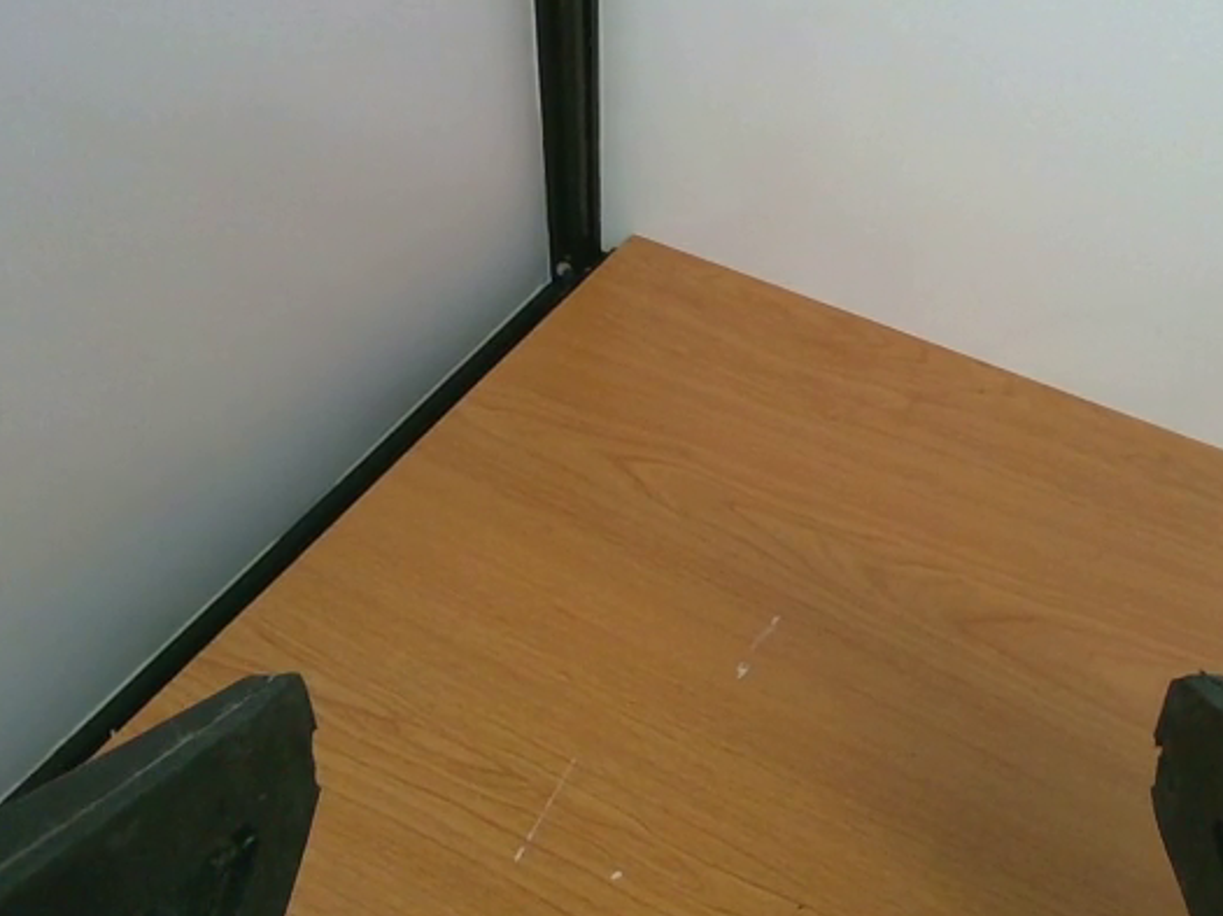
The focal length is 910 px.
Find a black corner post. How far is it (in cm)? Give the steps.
Pixel: (564, 15)
Edges: (539, 60), (598, 59)
Apparent size = √((598 − 539)² + (60 − 59)²) = 59 px
Real size ≈ 3.7 cm
Distance = focal length × real size ÷ apparent size = 910 × 3.7 ÷ 59 = 57.1 cm
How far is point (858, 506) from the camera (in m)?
0.512
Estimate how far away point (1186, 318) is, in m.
0.528
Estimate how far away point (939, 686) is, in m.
0.437
